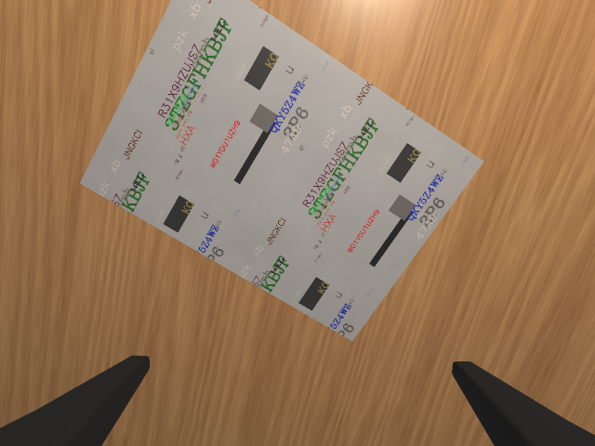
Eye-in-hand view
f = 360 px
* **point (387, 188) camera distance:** 322 mm.
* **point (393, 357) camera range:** 360 mm.
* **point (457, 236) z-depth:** 333 mm.
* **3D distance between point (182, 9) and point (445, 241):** 305 mm.
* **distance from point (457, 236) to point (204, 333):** 263 mm.
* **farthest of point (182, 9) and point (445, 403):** Point (445, 403).
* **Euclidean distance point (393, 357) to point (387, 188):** 173 mm.
